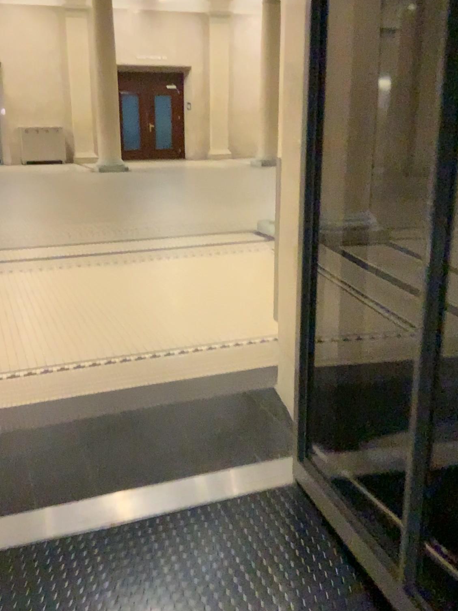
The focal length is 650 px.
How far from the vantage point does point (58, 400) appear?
2.94 metres

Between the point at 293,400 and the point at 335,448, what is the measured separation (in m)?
0.43

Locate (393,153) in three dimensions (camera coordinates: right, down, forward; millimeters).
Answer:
(443, -410, 1755)

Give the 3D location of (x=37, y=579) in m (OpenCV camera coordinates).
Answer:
(-0.52, 0.75, 1.76)

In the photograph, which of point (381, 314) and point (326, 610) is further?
point (381, 314)

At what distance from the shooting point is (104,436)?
256 centimetres

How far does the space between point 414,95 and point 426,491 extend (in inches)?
38.3

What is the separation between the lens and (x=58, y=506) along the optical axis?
2.06m

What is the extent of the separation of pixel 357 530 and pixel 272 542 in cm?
27

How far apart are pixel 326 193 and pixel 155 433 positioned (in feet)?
4.00

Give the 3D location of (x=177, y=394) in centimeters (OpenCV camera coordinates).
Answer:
(-24, 41, 302)

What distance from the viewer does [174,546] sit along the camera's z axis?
1924 mm

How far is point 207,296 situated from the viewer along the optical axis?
458 cm

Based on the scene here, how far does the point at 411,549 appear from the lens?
1.55 metres

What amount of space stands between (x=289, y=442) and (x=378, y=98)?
1304mm

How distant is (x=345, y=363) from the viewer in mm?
2027

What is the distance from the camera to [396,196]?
1757 millimetres

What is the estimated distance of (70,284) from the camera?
4951mm

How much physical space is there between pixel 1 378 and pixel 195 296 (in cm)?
174
